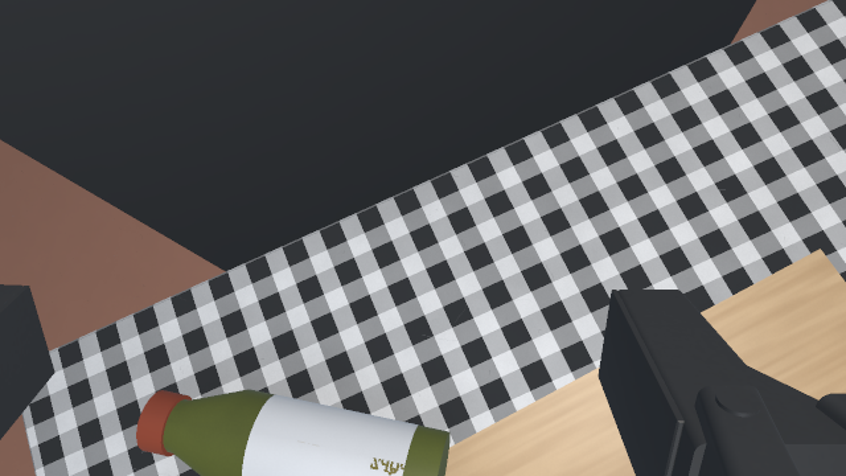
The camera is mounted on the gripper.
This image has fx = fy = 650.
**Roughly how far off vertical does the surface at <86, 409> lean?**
About 90°.

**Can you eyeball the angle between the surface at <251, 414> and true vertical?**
About 55°.

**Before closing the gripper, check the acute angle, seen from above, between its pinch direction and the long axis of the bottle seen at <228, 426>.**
About 11°.

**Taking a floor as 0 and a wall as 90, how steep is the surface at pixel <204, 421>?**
About 28°.

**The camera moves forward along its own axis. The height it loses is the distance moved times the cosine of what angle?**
About 18°.

